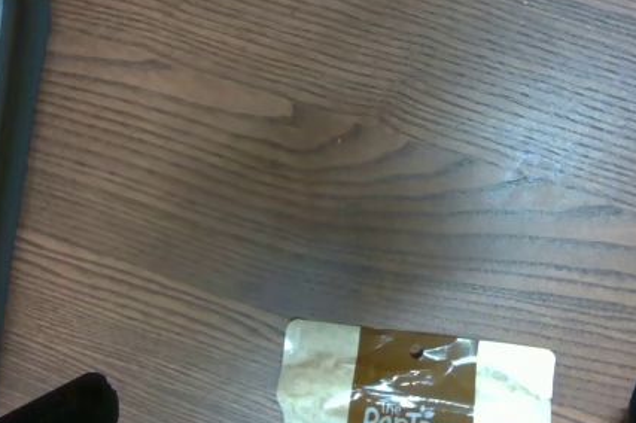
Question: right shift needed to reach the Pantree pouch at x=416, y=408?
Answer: yes

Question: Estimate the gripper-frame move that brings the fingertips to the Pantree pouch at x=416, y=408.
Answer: right: 30 mm, down: 137 mm and forward: 129 mm

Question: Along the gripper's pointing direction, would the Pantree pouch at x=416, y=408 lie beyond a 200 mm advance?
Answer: no

